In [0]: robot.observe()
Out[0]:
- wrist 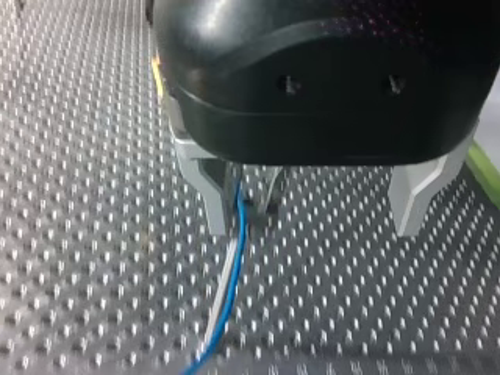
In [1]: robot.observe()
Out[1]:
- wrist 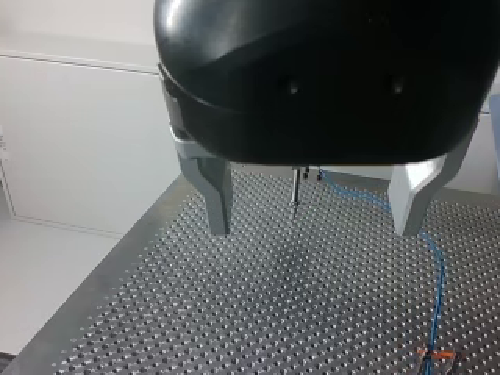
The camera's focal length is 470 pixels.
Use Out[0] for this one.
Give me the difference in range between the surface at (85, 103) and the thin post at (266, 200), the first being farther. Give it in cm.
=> By about 25.4 cm.
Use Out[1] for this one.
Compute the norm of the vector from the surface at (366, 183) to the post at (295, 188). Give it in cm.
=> Best guess: 18.4 cm.
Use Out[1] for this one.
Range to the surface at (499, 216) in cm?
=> Approximately 88.9 cm.
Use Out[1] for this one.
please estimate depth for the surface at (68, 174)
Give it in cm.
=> It's 184.1 cm away.
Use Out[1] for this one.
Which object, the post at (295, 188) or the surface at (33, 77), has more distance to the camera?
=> The farther one is the surface at (33, 77).
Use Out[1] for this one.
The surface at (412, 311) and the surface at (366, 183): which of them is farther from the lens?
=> The surface at (366, 183), it's more distant.
